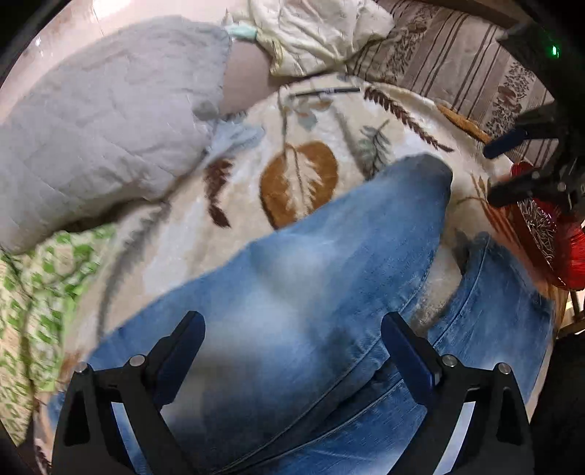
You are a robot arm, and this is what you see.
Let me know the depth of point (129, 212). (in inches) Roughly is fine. The depth is 12 inches.
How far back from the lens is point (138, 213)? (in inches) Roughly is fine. Around 11 inches.
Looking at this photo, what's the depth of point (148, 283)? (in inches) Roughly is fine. Depth: 9 inches.
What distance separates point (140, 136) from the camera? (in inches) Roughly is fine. Depth: 8 inches.
